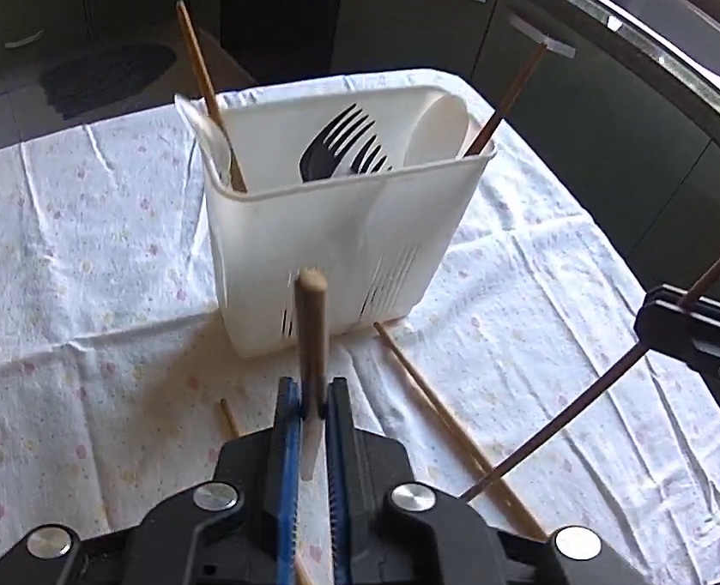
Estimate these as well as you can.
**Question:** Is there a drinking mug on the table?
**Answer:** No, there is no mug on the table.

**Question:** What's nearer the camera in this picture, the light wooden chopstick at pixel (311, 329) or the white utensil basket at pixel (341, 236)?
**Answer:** the light wooden chopstick

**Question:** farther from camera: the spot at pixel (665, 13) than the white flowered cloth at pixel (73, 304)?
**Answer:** yes

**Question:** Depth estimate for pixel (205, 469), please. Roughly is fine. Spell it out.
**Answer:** thirty centimetres

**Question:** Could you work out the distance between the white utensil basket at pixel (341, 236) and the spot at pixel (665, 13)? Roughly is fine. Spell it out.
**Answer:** one hundred four centimetres

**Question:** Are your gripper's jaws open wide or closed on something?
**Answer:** They are closed on a thin wooden stick.

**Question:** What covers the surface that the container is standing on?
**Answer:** A white cloth with small flowers

